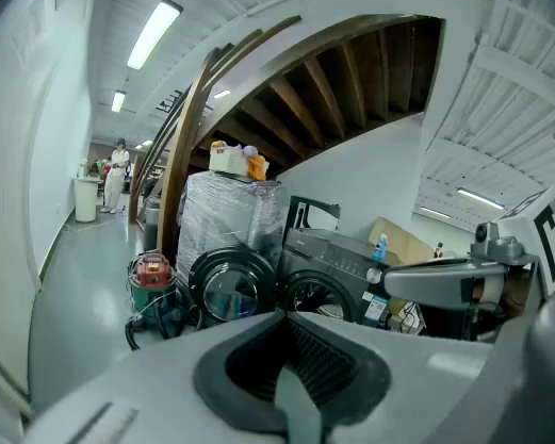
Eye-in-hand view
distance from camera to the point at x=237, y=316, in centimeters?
I'd say 75.9 cm.

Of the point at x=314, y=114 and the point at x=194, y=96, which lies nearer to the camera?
The point at x=194, y=96.

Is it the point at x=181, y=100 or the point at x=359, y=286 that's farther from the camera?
I think the point at x=181, y=100.

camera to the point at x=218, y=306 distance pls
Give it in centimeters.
Estimated at 72.8 cm.

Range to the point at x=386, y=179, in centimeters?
Looks like 161.8 cm.

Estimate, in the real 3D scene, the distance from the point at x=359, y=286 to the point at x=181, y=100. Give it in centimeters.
I get 231.5 cm.

